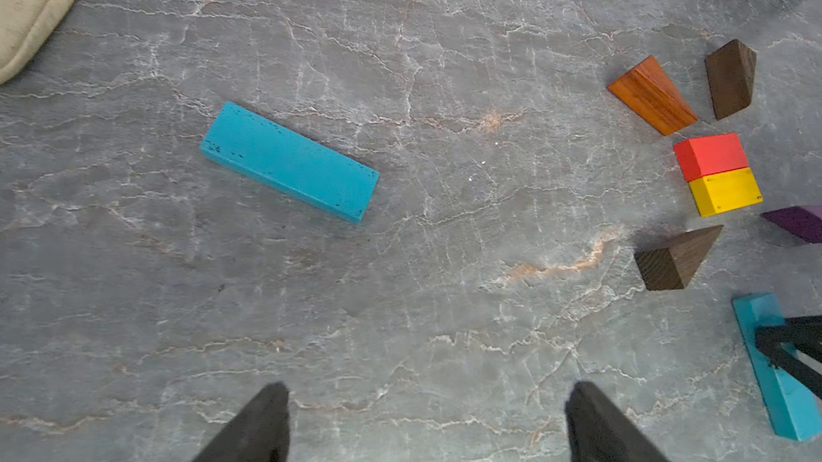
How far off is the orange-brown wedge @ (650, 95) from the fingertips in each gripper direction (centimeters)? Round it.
right: 18, then up: 2, then forward: 23
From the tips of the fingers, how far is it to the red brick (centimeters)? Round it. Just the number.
32
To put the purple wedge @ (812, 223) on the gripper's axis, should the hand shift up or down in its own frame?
down
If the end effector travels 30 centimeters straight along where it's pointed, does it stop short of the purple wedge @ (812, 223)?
no
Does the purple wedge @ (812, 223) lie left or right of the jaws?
right
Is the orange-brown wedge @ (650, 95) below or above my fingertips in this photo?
above
